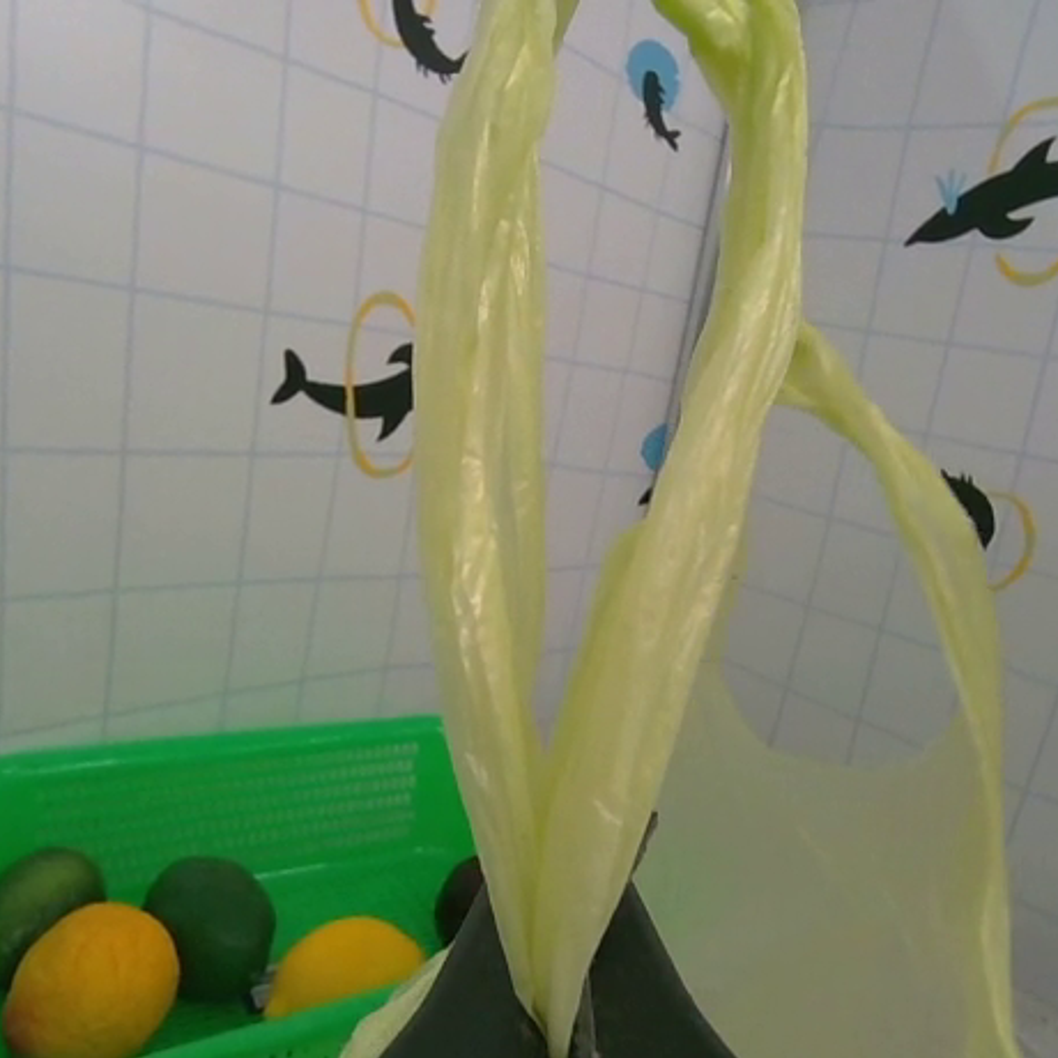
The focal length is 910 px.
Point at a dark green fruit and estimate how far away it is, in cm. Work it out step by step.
Position in the image: (215, 909)
Opposite edges: (189, 858), (245, 994)
Size in pixels = √((245 − 189)² + (994 − 858)²) = 147 px
Real size ≈ 7.8 cm
Depth = focal length × real size ÷ size in pixels = 910 × 7.8 ÷ 147 = 48.3 cm
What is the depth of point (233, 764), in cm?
57.5
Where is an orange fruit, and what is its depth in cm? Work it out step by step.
Position in the image: (93, 990)
Opposite edges: (30, 951), (153, 1032)
Size in pixels = √((153 − 30)² + (1032 − 951)²) = 147 px
Real size ≈ 6.8 cm
Depth = focal length × real size ÷ size in pixels = 910 × 6.8 ÷ 147 = 42.1 cm
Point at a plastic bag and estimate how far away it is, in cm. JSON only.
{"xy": [557, 817], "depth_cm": 7.7}
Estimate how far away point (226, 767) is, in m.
0.573
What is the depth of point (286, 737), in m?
0.602
